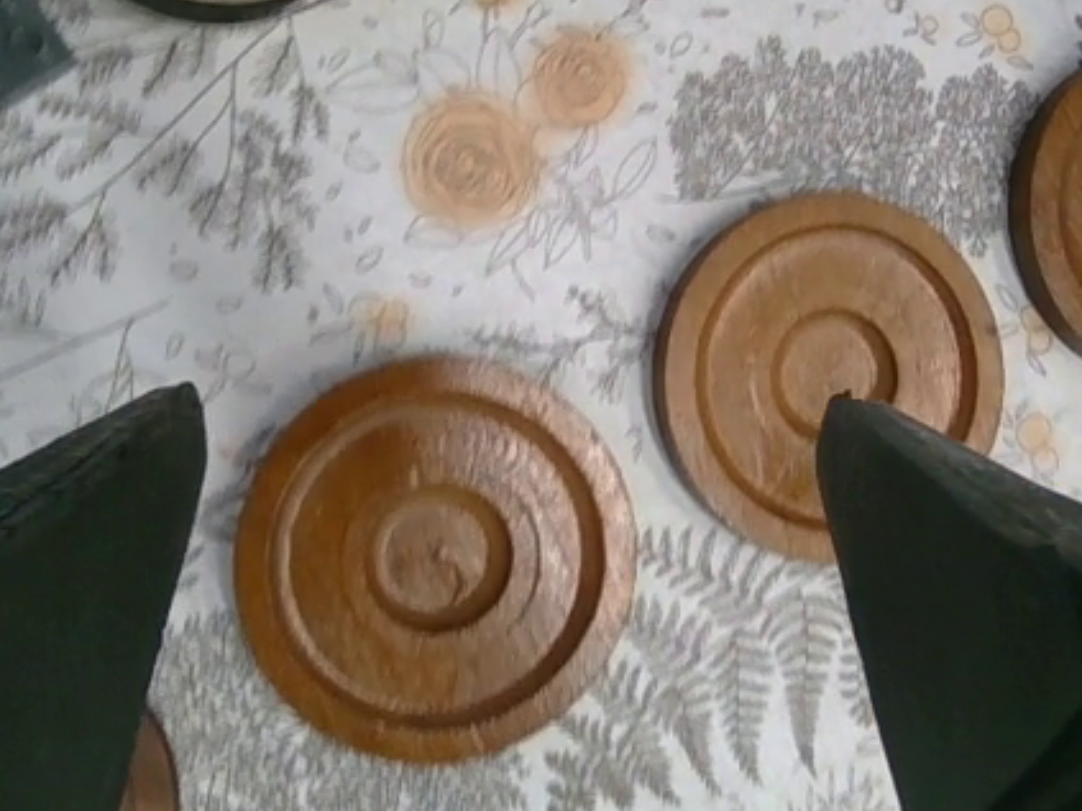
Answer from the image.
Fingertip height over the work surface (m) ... 0.162
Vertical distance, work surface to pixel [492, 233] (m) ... 0.000
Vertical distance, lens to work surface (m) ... 0.309
